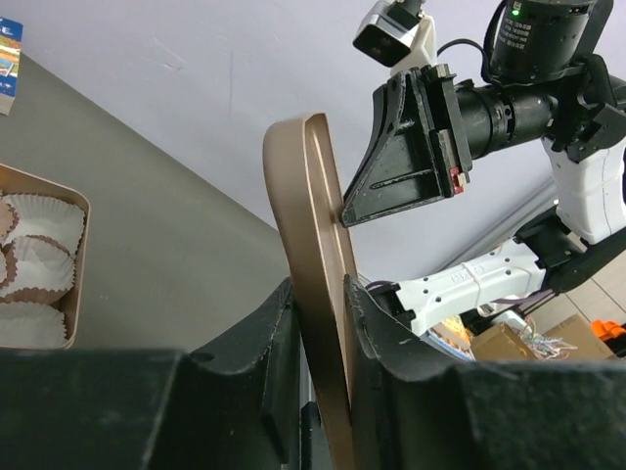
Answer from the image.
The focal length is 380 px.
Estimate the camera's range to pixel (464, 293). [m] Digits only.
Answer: 0.495
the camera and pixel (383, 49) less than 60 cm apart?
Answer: yep
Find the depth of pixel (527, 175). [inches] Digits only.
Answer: 30.3
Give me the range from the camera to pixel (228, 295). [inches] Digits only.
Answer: 20.9
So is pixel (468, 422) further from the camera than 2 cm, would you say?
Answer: yep
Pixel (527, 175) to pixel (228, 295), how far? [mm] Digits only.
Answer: 632
